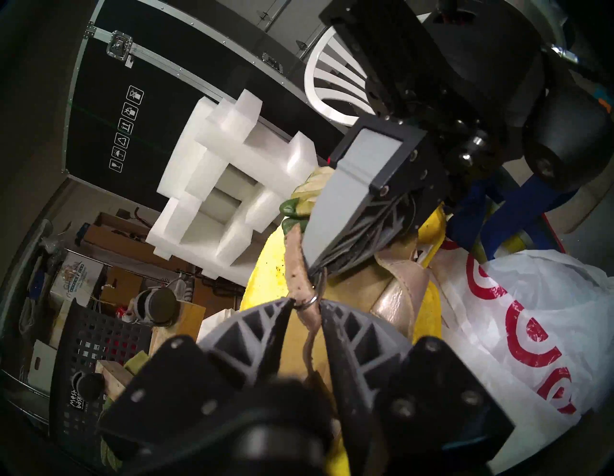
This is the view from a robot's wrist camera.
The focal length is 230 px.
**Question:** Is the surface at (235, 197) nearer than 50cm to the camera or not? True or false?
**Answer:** False.

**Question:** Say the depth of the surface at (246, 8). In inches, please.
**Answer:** About 78.8in from the camera.

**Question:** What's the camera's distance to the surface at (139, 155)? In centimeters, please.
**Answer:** Depth: 105.9cm.

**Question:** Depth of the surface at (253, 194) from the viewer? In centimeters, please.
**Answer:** I'd say 103.9cm.

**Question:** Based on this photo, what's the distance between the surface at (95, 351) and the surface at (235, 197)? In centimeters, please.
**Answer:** approx 86.1cm

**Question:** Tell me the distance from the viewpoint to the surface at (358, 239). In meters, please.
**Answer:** I'd say 0.127m.

